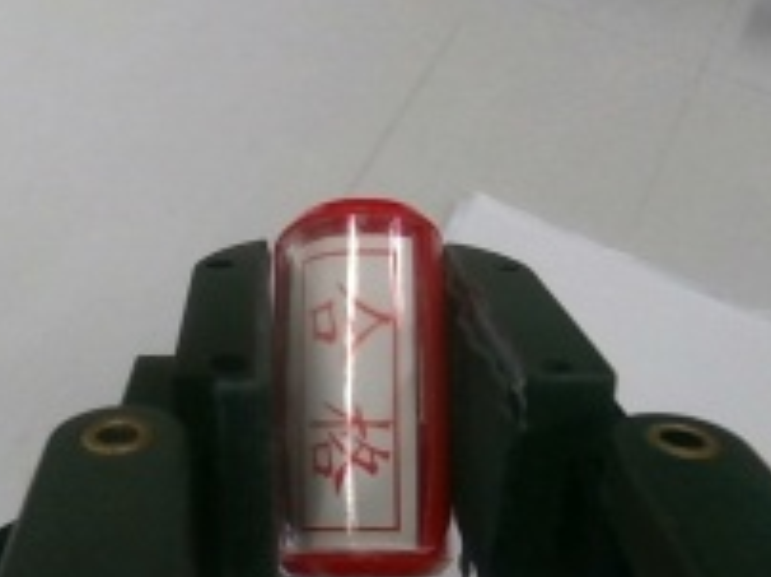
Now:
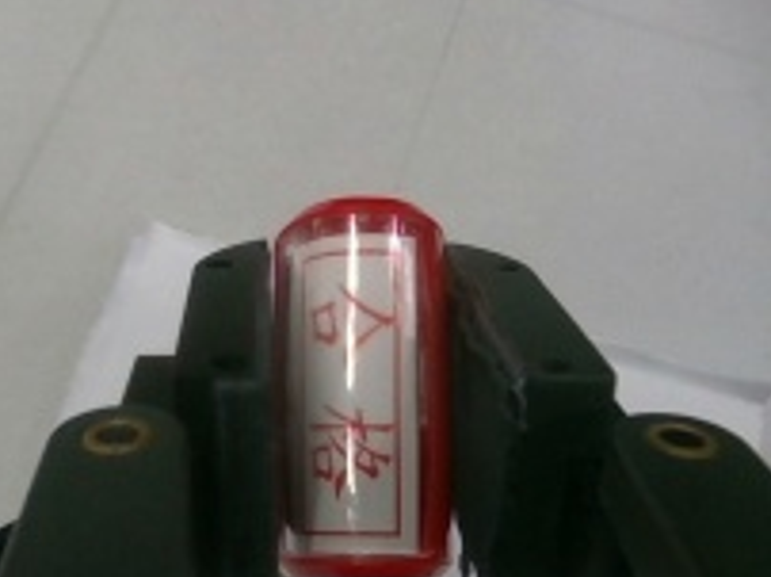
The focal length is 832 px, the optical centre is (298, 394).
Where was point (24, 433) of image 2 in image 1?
hidden
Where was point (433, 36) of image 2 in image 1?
[674, 105]
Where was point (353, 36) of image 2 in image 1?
[615, 97]
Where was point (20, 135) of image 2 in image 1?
[376, 126]
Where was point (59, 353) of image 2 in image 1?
hidden
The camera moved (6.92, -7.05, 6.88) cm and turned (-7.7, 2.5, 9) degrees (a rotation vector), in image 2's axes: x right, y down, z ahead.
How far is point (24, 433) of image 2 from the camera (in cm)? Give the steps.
Same point in image 1: hidden, so can't triangulate
Depth by eye ≈ 18.9 cm
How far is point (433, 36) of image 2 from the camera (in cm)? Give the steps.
Same point in image 1: (674, 105)
Lens distortion: small
With the camera's turn undone = (674, 105) rotated by (7.7, -2.5, -9) degrees = (593, -77)
Shift in x = 593 − 433 = 160 px
Pixels from centre = 593 − 298 = 295 px
Depth = (focal length × move right − pixels from centre × move ahead) / shift = (832 × 6.92 − 295 × 6.88) / 160 = (5757.44 − 2029.6) / 160 = 3727.84 / 160 = 23.3 cm
